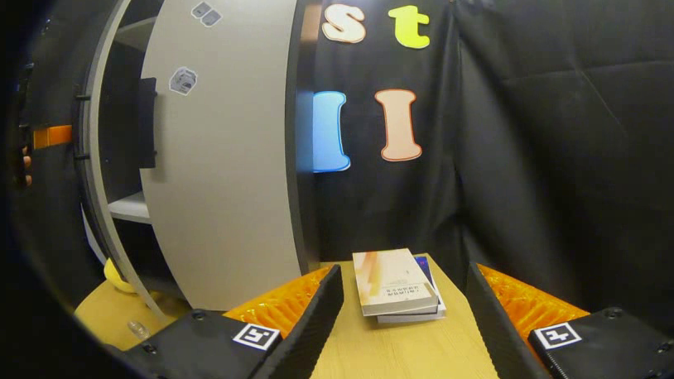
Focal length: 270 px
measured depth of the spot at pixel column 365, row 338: 57.1 centimetres
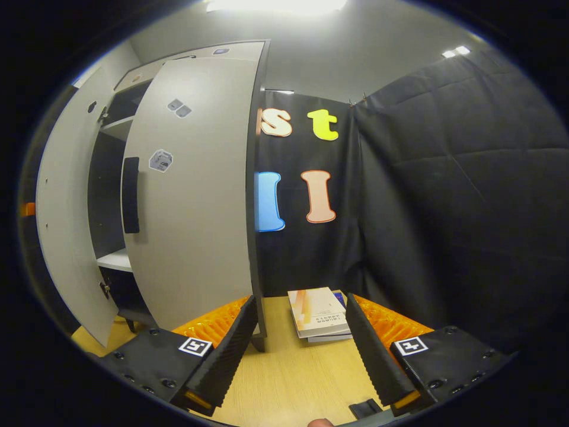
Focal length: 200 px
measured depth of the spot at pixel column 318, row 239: 102.6 centimetres
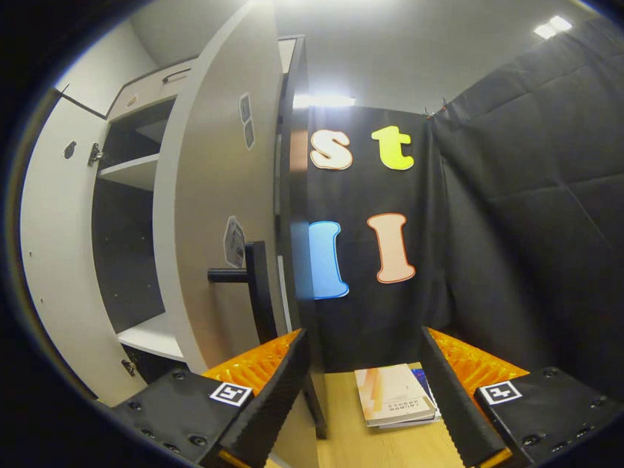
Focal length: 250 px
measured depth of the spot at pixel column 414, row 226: 98.0 centimetres
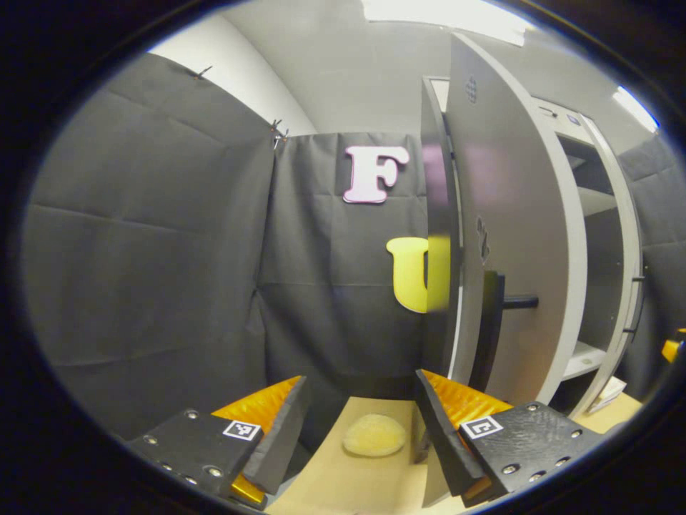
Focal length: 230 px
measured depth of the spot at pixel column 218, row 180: 68.5 centimetres
